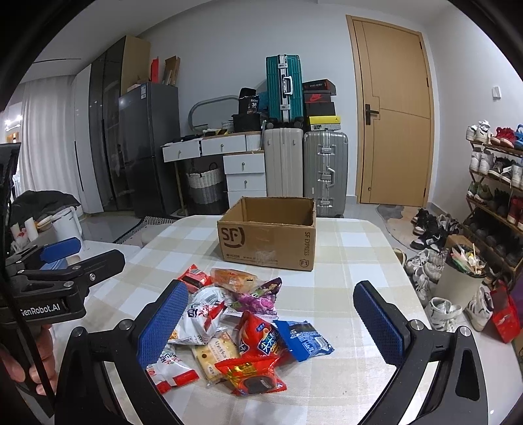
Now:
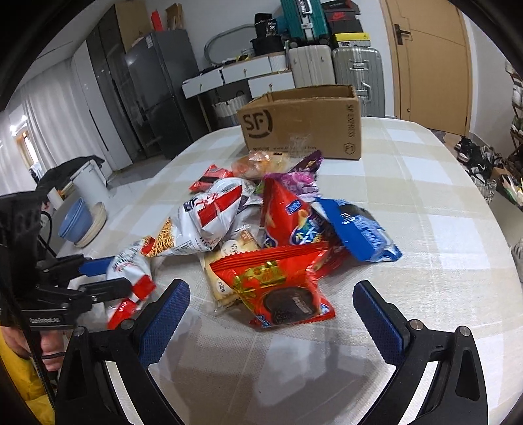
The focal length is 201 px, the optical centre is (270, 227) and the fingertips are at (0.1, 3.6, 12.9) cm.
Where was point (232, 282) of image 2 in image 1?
[226, 372]
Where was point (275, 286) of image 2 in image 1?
[251, 375]
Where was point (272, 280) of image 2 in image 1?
[249, 372]
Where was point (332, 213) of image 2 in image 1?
[284, 332]
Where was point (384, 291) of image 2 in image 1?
[318, 374]
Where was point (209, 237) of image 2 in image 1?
[205, 337]
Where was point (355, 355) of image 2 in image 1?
[297, 410]
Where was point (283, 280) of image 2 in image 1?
[255, 372]
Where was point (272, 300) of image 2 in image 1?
[249, 382]
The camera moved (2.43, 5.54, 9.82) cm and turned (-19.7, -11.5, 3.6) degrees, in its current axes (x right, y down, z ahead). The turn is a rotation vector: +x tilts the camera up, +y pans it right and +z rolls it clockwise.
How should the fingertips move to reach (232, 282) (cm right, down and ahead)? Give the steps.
Same point in image 1: (226, 372)
Lens distortion: too large to triangulate
Estimated depth ≈ 12.0 cm
Right of the camera = (x - centre x) · depth / focal length = (232 - 270) · 12.0 / 201 = -2.3 cm
Down from the camera = (y - centre y) · depth / focal length = (282 - 227) · 12.0 / 201 = 3.3 cm
Offset = (right, down, depth) - fingertips = (-2.3, 3.3, 12.0) - (0.1, 3.6, 12.9) = (-2.4, -0.3, -0.9) cm
Between the fingers? maybe
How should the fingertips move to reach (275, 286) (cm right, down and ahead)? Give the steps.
Same point in image 1: (251, 375)
Lens distortion: too large to triangulate
Estimated depth ≈ 11.6 cm
Right of the camera = (x - centre x) · depth / focal length = (275 - 270) · 11.6 / 201 = 0.3 cm
Down from the camera = (y - centre y) · depth / focal length = (286 - 227) · 11.6 / 201 = 3.4 cm
Offset = (right, down, depth) - fingertips = (0.3, 3.4, 11.6) - (0.1, 3.6, 12.9) = (0.2, -0.2, -1.3) cm
Between the fingers? yes
